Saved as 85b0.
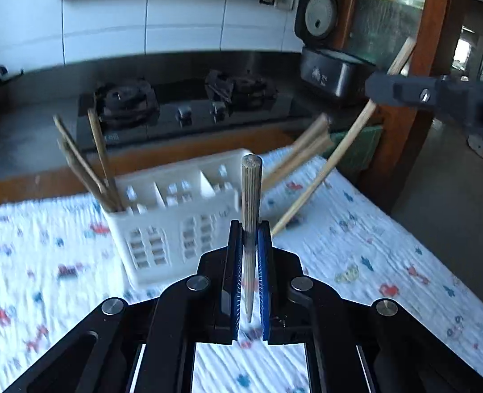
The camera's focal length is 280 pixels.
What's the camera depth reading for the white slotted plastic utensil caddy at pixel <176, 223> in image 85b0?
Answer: 30 cm.
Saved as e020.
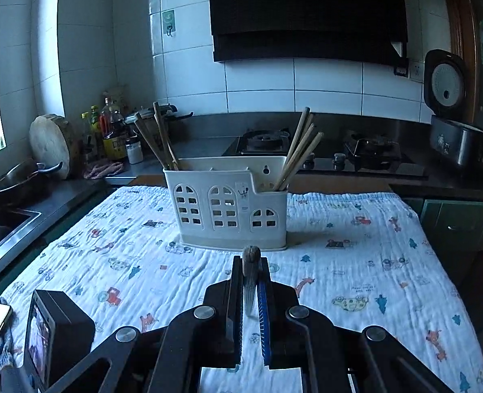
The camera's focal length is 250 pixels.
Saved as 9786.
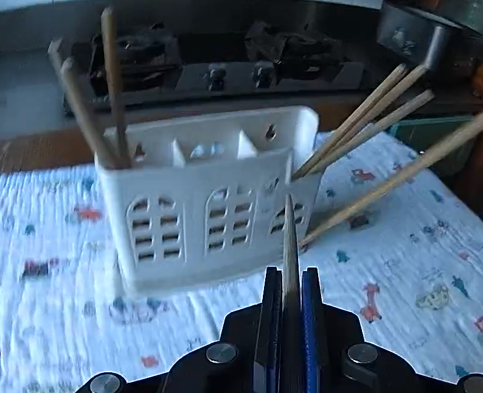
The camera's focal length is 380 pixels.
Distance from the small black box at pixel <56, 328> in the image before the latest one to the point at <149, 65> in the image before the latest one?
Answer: 138 cm.
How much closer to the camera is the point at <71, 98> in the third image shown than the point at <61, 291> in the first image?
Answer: 12 cm.
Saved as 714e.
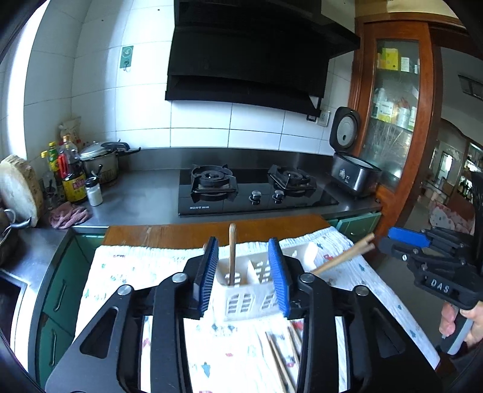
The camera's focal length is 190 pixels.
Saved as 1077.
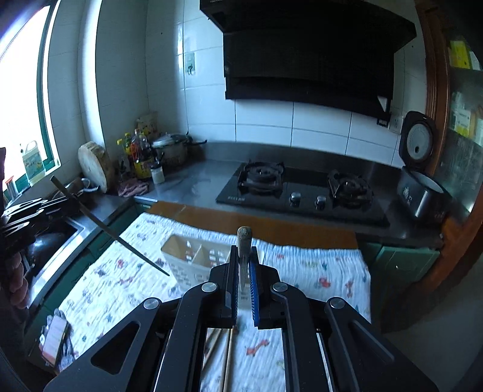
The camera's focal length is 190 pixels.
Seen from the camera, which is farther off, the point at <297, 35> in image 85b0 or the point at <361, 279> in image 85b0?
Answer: The point at <297, 35> in image 85b0.
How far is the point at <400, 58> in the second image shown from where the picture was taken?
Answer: 85 cm.
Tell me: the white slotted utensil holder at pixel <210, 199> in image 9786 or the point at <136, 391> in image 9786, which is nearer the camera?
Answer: The point at <136, 391> in image 9786.
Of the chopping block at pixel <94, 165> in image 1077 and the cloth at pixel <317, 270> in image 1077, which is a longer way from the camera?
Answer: The chopping block.
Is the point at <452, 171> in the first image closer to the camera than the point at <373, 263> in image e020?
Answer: No.
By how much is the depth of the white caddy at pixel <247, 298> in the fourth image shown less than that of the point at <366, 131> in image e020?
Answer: 81 cm.
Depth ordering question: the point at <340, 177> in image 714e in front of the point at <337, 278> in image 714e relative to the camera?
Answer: No.
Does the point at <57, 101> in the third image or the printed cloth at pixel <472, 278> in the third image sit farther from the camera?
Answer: The point at <57, 101> in the third image.
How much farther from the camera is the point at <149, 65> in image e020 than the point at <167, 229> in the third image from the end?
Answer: 87 cm.
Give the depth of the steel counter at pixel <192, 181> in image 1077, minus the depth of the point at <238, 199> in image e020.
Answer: 55 cm.
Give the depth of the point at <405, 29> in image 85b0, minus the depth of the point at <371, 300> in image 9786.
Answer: 51 cm.
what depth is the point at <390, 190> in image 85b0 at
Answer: 124 cm.
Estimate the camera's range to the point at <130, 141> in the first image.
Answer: 65 cm.
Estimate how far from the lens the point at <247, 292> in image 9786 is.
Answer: 35 cm.
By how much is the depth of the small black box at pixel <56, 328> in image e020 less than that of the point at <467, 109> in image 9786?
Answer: 83 cm.
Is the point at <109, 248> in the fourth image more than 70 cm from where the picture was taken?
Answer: No.
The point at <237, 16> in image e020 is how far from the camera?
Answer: 90 cm.
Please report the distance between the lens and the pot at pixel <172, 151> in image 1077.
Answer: 100 cm.
